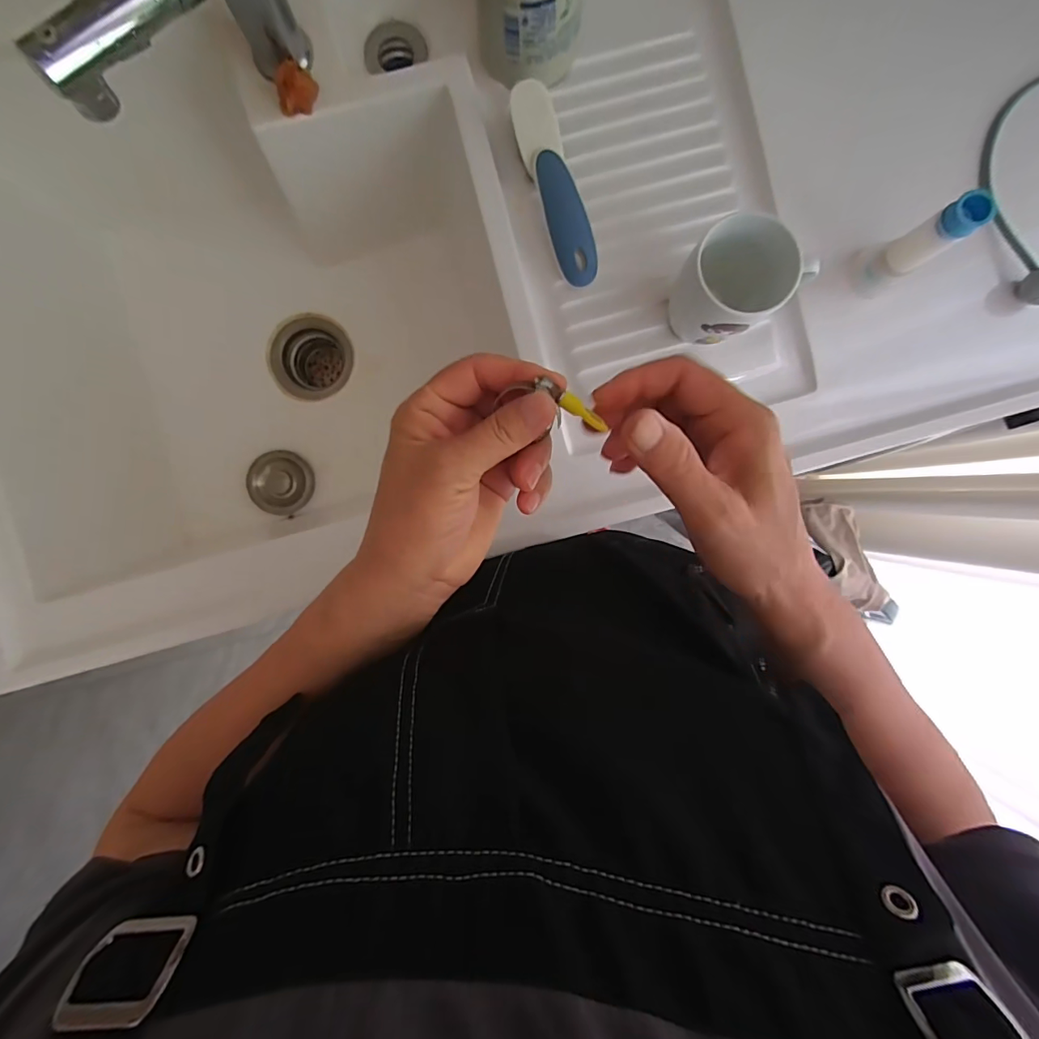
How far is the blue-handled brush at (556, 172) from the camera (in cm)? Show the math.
Edges: (520, 81), (586, 286)
True size across the view ≈ 19.6 cm
Size in pixels = √((586 - 520)² + (286 - 81)²) = 215 px
Focal length ≈ 480 px
Depth = focal length × true size / size in pixels = 480 × 19.6 / 215 = 43.8 cm
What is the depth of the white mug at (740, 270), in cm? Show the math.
Edges: (786, 227), (677, 337)
True size across the view ≈ 13.0 cm
Size in pixels = √((786 - 677)² + (337 - 227)²) = 155 px
Depth = focal length × true size / size in pixels = 480 × 13.0 / 155 = 40.3 cm
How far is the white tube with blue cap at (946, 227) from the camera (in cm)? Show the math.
Edges: (885, 269), (992, 198)
True size across the view ≈ 10.5 cm
Size in pixels = √((992 - 885)² + (269 - 198)²) = 128 px
Depth = focal length × true size / size in pixels = 480 × 10.5 / 128 = 39.4 cm
